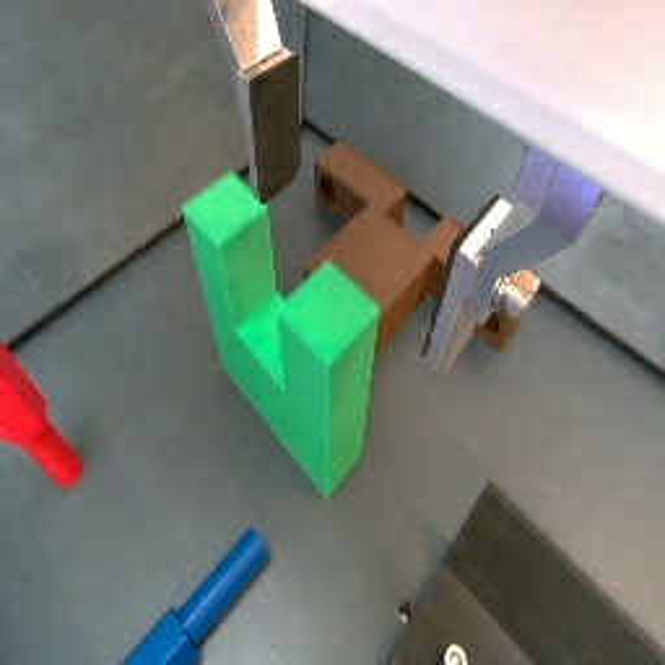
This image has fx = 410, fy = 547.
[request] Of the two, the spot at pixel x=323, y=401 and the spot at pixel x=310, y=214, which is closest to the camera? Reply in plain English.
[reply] It's the spot at pixel x=323, y=401.
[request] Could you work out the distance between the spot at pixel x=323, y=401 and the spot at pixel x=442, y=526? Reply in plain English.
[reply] roughly 10.2 centimeters
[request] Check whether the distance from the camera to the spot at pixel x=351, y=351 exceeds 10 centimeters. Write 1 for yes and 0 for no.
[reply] 1
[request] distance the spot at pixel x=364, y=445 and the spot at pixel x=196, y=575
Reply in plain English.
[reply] approx 10.8 centimeters
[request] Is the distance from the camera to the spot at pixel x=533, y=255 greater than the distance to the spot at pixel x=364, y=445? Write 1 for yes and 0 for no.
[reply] 0
